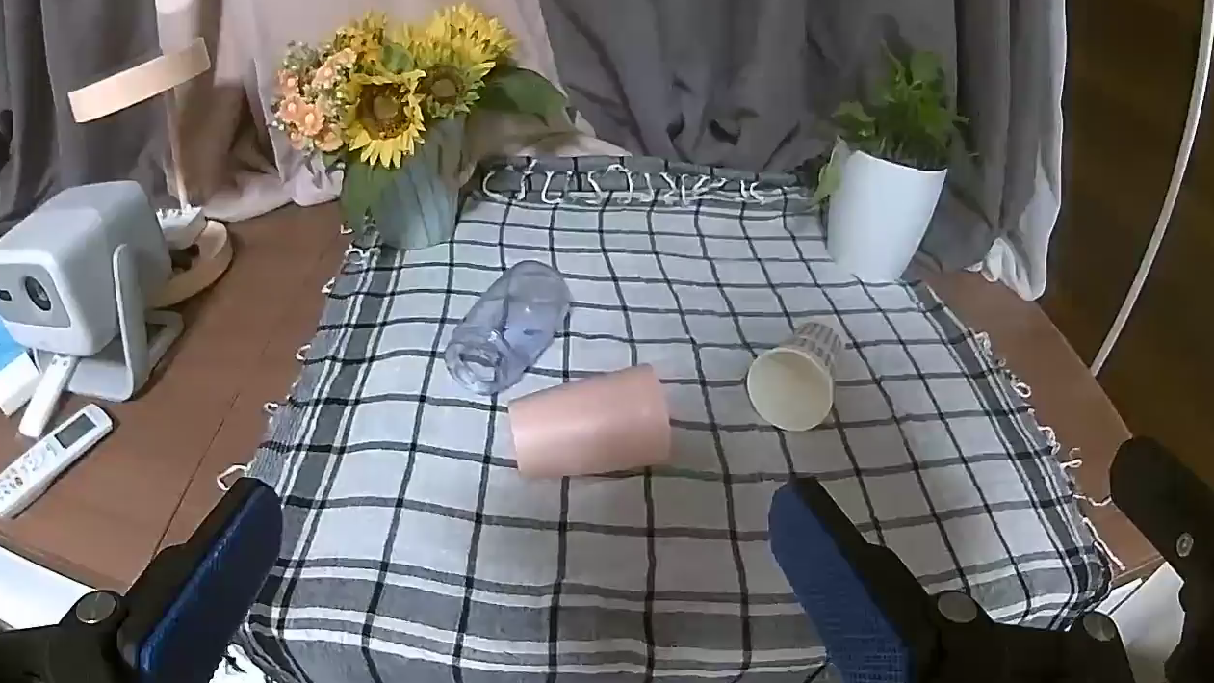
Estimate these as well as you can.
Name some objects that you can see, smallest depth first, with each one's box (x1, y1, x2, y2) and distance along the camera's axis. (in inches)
1. paper cup: [509, 365, 671, 478]; 15.5 in
2. paper cup: [746, 320, 845, 431]; 17.4 in
3. sunflower bouquet: [273, 4, 565, 225]; 20.8 in
4. white potted plant: [818, 49, 965, 282]; 21.4 in
5. plastic bottle: [444, 261, 571, 395]; 21.9 in
6. gray flower vase: [372, 118, 464, 250]; 26.3 in
7. wooden desk lamp: [68, 37, 233, 308]; 26.7 in

